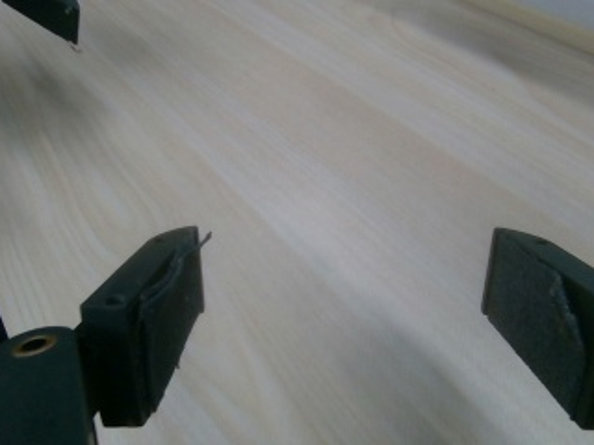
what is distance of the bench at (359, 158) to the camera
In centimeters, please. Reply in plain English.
The bench at (359, 158) has a depth from the camera of 18.4 centimeters.
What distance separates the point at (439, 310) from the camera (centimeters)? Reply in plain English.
Looking through the camera, the point at (439, 310) is about 14.1 centimeters away.
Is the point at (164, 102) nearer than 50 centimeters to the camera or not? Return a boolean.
True
